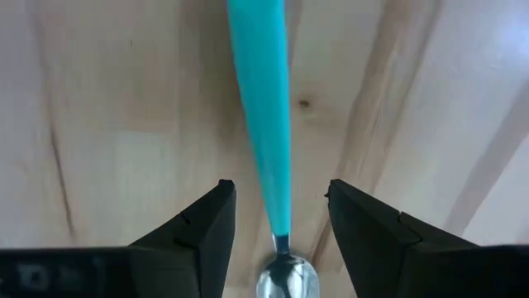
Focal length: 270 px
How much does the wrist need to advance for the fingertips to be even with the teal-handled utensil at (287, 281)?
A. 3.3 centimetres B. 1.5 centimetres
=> A
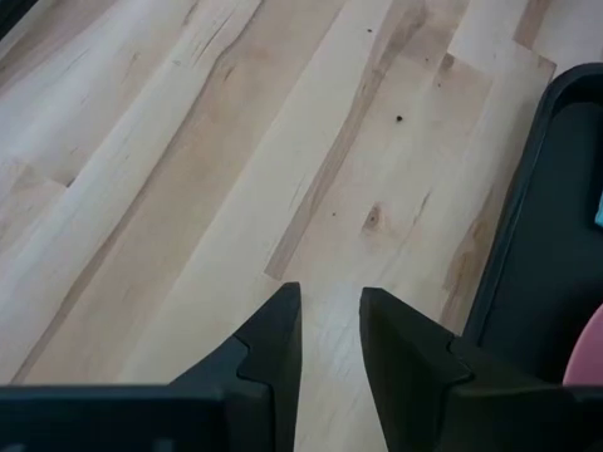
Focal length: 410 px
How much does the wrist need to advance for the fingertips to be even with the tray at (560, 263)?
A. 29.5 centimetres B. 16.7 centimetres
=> B
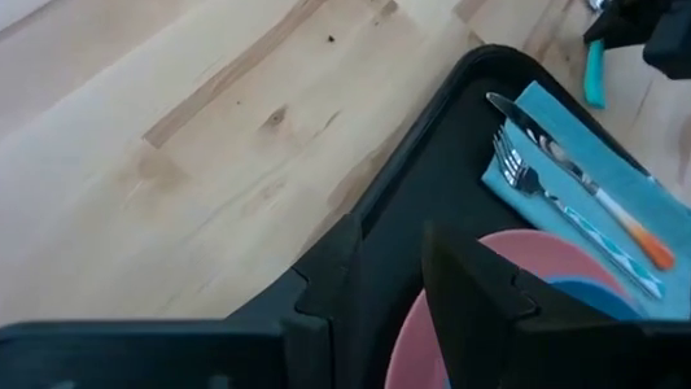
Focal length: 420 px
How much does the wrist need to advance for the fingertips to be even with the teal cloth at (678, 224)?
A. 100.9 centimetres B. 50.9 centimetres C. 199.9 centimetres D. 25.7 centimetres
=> D
